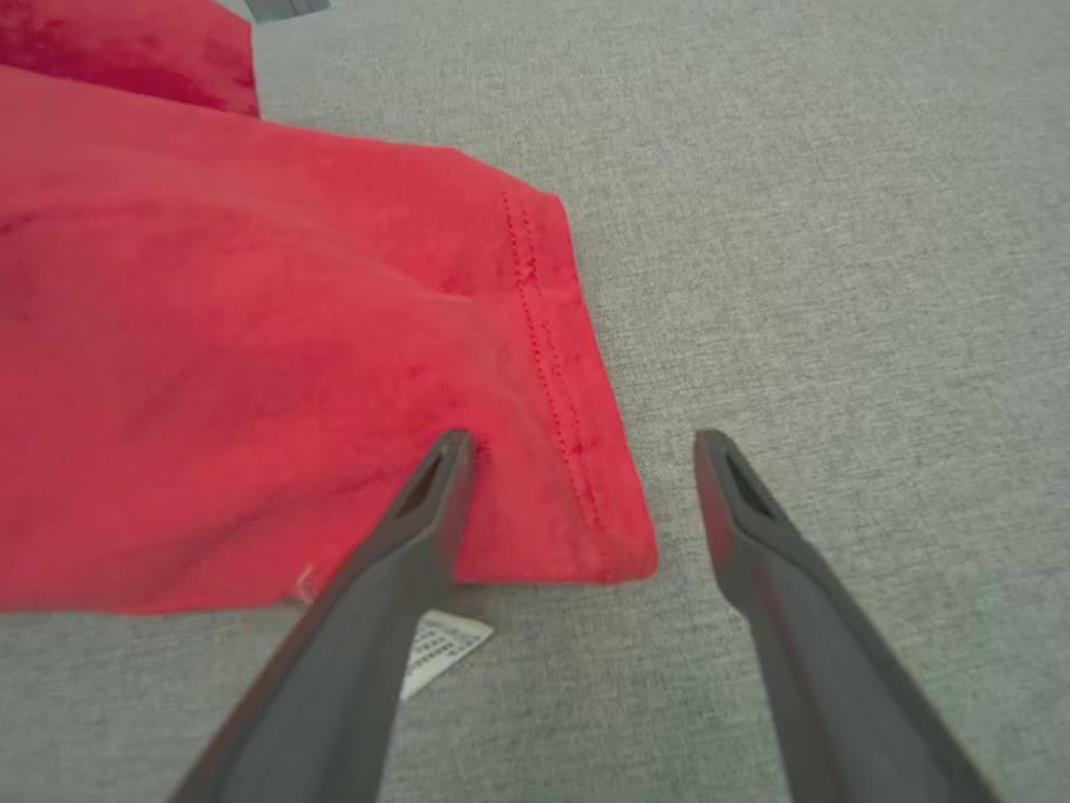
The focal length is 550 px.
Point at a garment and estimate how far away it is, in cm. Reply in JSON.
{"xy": [193, 302], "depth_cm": 11.0}
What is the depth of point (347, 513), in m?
0.117
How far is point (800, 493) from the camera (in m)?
0.133
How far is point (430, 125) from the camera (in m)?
0.202
